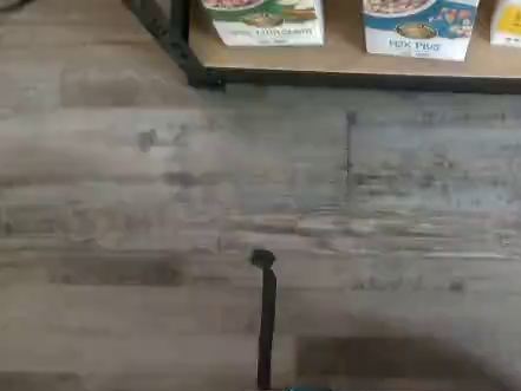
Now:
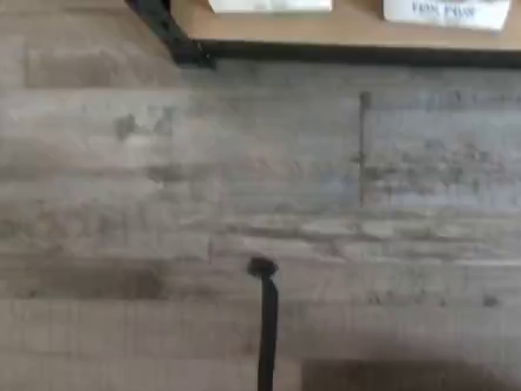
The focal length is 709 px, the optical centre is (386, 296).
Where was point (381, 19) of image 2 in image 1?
[363, 52]
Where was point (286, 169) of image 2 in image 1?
[284, 175]
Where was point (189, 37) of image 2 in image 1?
[204, 65]
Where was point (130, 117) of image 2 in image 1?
[152, 131]
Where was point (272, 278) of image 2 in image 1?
[271, 267]
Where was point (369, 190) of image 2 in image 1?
[354, 193]
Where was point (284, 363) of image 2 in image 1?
[281, 339]
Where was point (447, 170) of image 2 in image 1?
[420, 177]
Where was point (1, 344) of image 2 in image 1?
[39, 323]
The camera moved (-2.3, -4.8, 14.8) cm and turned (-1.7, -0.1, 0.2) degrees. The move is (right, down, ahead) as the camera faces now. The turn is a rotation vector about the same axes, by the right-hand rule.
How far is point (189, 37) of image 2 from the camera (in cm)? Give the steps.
Match in image 1: (204, 65)
Lens distortion: small
With the camera's turn undone = (204, 65) rotated by (1.7, 0.1, -0.2) degrees = (203, 42)
Disparity in x = 203 - 189 = 14 px
Pixels from centre = 203 - 386 = -183 px
Depth = (focal length * move right - pixels from centre * move ahead) / disparity = (709 * (-2.3) - (-183) * 14.8) / 14 = (-1630.7 - (-2708.4)) / 14 = 1077.7 / 14 = 77.0 cm
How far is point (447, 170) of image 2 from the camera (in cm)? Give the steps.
Match in image 1: (420, 177)
Lens distortion: small
With the camera's turn undone = (420, 177) rotated by (1.7, 0.1, -0.2) degrees = (421, 155)
Disparity in x = 421 - 447 = -26 px
Pixels from centre = 421 - 386 = 35 px
Depth = (focal length * move right - pixels from centre * move ahead) / disparity = (709 * (-2.3) - 35 * 14.8) / (-26) = (-1630.7 - 518) / (-26) = -2148.7 / (-26) = 82.6 cm
